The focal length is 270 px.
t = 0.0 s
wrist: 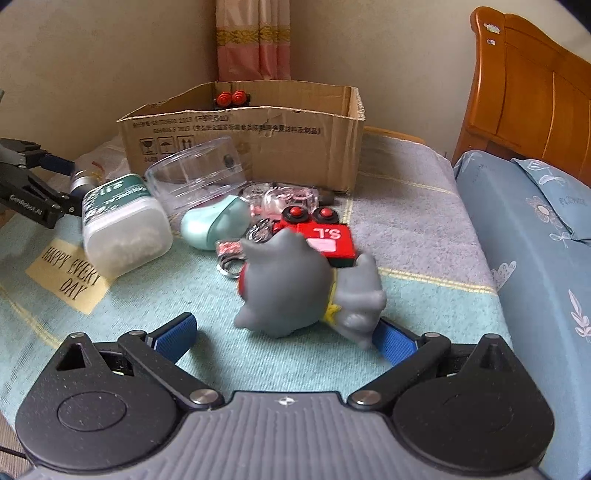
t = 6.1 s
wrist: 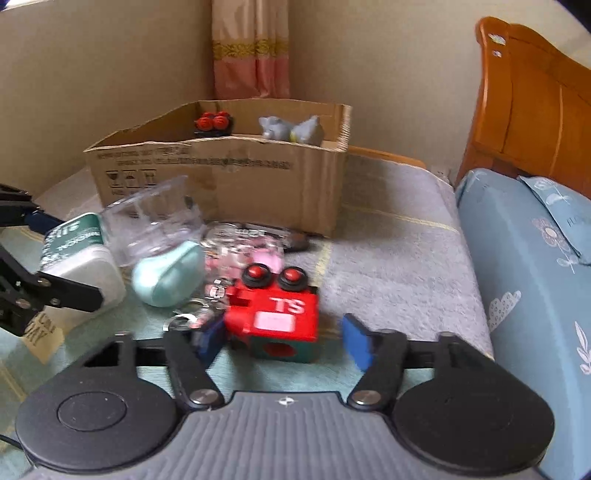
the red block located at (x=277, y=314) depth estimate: 0.12 m
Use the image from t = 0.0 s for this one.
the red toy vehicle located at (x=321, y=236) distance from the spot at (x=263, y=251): 0.06 m
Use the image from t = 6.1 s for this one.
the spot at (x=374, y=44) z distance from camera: 0.76 m
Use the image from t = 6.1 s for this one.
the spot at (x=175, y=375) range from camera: 0.07 m
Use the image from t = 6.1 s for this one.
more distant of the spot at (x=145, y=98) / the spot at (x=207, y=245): The spot at (x=145, y=98)
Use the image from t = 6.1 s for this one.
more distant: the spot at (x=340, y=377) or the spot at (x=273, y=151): The spot at (x=273, y=151)
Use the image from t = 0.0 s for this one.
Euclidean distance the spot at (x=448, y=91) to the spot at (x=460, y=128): 0.17 m
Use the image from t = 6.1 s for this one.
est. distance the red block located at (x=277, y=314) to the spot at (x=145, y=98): 0.66 m
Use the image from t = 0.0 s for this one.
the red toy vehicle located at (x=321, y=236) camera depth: 0.17 m
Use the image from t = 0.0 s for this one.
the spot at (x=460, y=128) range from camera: 0.90 m
